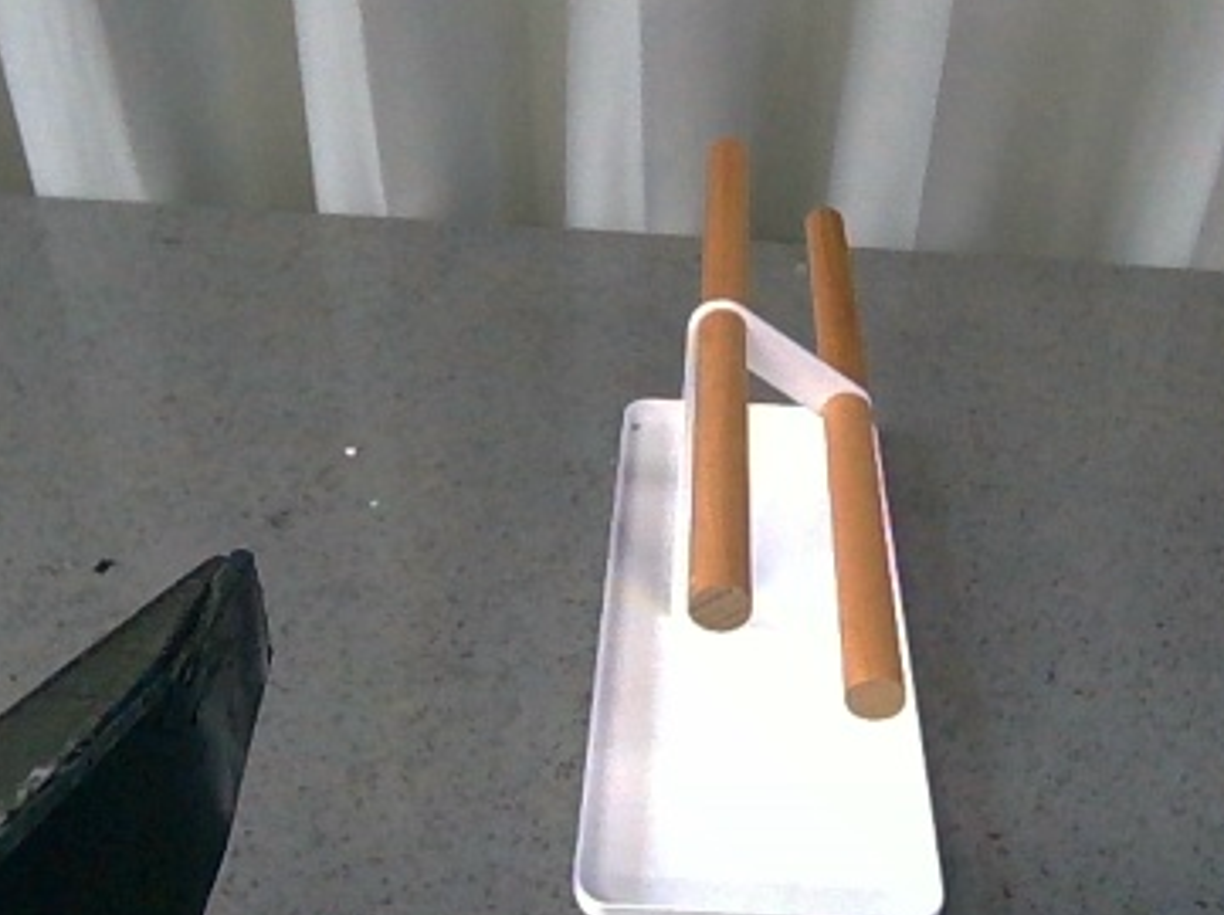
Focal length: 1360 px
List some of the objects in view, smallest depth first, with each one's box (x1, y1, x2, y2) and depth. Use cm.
- brown wooden cylinder: [688, 139, 753, 630], 31.7 cm
- brown wooden cylinder: [807, 207, 905, 718], 32.7 cm

